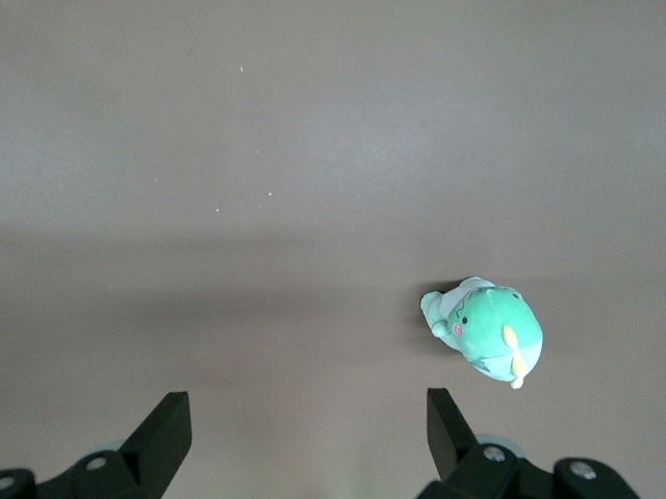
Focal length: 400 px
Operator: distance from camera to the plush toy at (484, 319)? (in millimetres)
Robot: 462 mm
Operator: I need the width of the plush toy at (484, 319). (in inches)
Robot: 3.9 in
